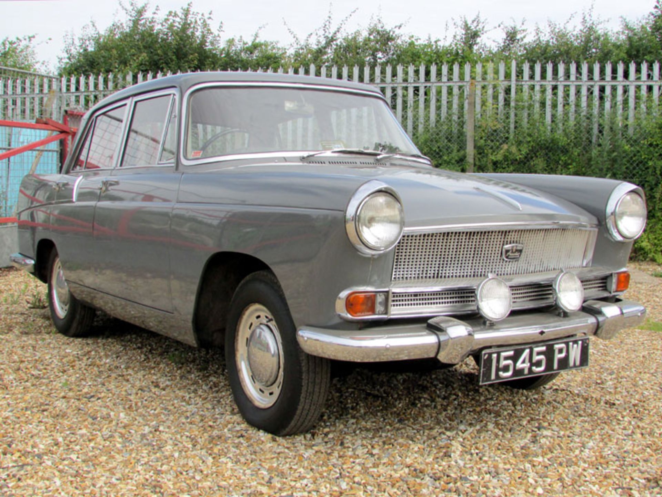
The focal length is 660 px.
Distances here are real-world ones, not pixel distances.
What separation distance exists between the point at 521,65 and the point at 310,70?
6.42m

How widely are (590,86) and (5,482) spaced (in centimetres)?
830

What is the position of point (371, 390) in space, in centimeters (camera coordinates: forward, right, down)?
(346, 21, 74)

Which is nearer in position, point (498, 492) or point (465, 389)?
point (498, 492)

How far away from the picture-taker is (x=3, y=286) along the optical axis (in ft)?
22.1

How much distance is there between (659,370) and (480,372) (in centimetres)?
196

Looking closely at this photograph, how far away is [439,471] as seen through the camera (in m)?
2.54

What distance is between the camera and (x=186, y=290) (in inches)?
125

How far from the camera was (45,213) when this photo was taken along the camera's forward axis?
4.66 meters

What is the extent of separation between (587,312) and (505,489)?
96 cm

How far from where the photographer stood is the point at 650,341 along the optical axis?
476 centimetres

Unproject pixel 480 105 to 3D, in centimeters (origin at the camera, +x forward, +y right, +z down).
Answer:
(889, 201, -192)

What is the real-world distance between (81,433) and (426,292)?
1.63 metres

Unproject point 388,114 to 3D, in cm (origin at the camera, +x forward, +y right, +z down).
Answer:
(409, 35, -83)

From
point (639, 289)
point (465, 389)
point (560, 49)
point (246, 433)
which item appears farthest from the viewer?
point (560, 49)

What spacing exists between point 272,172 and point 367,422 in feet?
4.00

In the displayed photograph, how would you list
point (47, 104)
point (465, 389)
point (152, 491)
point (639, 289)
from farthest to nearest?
point (47, 104)
point (639, 289)
point (465, 389)
point (152, 491)

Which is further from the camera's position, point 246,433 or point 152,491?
point 246,433

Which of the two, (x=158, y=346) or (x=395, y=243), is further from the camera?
(x=158, y=346)

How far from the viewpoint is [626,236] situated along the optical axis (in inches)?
126

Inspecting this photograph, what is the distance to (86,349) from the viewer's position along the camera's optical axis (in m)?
4.39

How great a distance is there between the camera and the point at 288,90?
367cm

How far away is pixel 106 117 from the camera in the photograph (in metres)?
4.48
